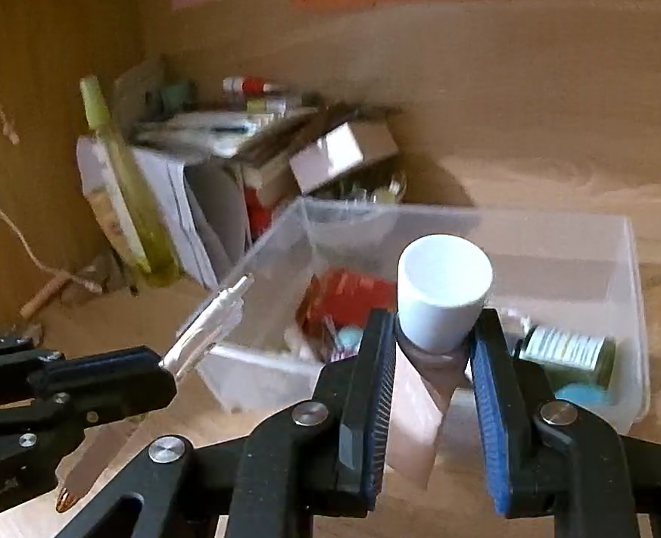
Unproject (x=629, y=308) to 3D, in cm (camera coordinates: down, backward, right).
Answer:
(2.7, -22.2, 16.4)

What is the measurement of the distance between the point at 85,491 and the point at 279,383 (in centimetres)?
18.7

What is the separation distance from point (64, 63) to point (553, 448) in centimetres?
59.6

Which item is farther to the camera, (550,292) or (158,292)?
(158,292)

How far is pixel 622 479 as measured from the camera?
5.6cm

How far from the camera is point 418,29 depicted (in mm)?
354

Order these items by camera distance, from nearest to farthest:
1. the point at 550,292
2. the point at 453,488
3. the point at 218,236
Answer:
the point at 453,488 < the point at 550,292 < the point at 218,236

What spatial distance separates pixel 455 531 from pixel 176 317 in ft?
1.014

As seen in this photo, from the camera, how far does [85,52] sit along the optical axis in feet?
1.566

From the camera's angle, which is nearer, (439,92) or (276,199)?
(439,92)

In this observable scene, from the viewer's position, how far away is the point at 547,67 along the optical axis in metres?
0.313

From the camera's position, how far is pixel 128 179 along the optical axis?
41.4cm

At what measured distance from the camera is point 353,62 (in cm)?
40.6

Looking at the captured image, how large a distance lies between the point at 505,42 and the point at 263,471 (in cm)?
35.9

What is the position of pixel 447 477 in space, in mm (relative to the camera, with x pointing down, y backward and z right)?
(122, -245, 61)

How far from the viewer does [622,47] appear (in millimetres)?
270

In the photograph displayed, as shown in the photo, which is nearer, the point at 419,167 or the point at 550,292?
the point at 550,292

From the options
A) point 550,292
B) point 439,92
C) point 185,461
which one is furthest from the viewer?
point 439,92

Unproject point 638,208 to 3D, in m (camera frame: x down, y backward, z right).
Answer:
(-0.047, -0.338, 0.263)

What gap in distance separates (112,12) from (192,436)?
0.502 meters

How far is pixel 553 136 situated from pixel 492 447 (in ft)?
1.124

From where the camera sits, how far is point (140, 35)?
53.4cm

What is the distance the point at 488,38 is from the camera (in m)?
0.326
